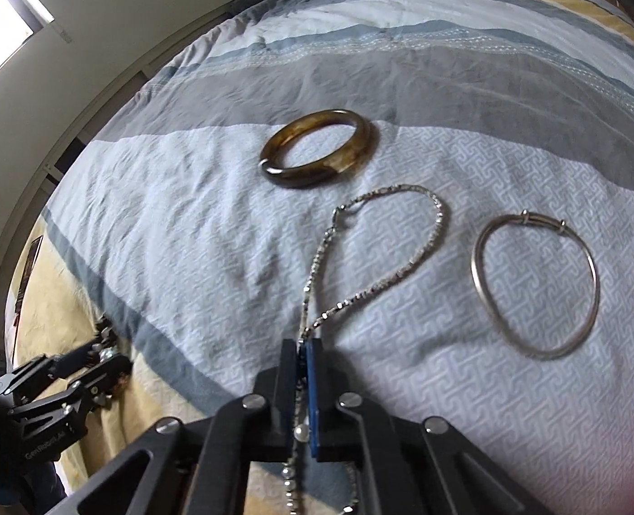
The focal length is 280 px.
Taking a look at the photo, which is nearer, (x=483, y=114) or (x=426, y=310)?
(x=426, y=310)

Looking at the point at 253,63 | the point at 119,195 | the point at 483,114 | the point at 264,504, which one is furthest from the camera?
the point at 253,63

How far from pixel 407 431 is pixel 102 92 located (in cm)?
144.6

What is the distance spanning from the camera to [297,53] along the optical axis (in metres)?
0.297

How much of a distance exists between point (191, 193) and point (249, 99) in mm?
134

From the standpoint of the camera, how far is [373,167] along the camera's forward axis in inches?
5.71

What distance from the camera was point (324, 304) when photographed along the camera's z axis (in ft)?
0.386

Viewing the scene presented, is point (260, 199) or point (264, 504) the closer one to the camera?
point (264, 504)

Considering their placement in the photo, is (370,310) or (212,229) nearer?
(370,310)

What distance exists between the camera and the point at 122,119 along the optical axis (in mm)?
434

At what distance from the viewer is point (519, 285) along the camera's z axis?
0.094 metres

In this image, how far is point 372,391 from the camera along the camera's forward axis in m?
0.095

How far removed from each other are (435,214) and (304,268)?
0.067 m

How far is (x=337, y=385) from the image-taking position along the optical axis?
0.084 metres

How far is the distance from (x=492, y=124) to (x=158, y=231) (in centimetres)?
24.6

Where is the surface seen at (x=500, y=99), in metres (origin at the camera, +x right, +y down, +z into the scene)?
(0.133, -0.115, 0.143)

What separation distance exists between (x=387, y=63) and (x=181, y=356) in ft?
0.936

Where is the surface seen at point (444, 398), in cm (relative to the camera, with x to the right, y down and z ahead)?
(4.8, 5.1, 8.5)

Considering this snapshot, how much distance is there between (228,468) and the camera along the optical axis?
0.150 feet

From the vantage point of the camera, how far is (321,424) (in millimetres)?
67

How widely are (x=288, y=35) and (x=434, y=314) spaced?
0.489 metres

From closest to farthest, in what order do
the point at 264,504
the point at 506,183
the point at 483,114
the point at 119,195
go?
the point at 264,504 < the point at 506,183 < the point at 483,114 < the point at 119,195

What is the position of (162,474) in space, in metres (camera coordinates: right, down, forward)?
(-0.035, 0.049, 0.041)
